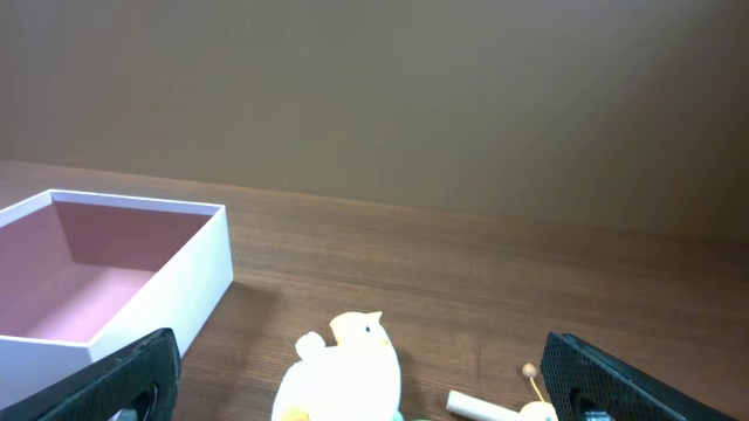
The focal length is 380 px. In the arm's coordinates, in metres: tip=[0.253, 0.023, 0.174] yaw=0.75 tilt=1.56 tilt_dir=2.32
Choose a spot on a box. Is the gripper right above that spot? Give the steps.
Box: pixel (115, 261)
Where the gripper would land: below the picture
Gap right in the picture ≈ -0.275 m
Gap up in the picture ≈ 0.282 m
Picture right, in the arm's axes = (cos(yaw), sin(yaw)) = (cos(0.75), sin(0.75)) = (0.732, 0.682)
Picture up, in the arm's axes = (-sin(yaw), cos(yaw)) = (-0.682, 0.732)
Move = gap right × picture right + gap up × picture up = -0.275 × (0.732, 0.682) + 0.282 × (-0.682, 0.732) = (-0.394, 0.019) m
Goal = tip + move = (0.253, 0.023) + (-0.394, 0.019) = (-0.141, 0.042) m
Length of the move = √((-0.394)² + 0.019²) = 0.394 m
Lined up (within 0.02 m)? 0.394 ≥ 0.02, so no
